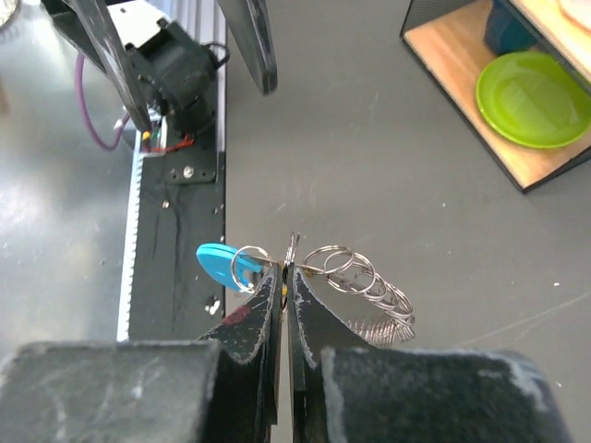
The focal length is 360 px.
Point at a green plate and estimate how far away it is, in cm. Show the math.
Position in the image: (528, 97)
Endpoints: (492, 62), (571, 141)
Size in the image = √((571 - 492)² + (141 - 62)²) = 112 px
Physical size ≈ 14.8 cm
Distance from the camera = focal length × physical size / size in the image = 360 × 14.8 / 112 = 47.6 cm
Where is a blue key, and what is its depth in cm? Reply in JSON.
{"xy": [214, 256], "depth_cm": 18.2}
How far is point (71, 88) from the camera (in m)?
0.544
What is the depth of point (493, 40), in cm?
50.3
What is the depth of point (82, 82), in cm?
54.5
